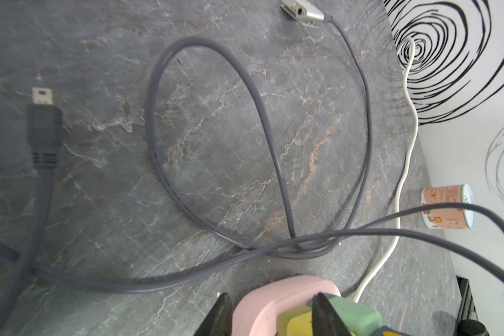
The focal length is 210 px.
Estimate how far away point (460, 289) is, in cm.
49.9
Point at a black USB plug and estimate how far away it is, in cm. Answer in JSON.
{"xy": [45, 115], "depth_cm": 10.1}
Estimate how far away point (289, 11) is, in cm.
22.2
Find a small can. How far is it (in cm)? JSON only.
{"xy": [440, 219], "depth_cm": 37.7}
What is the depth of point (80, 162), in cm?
11.3
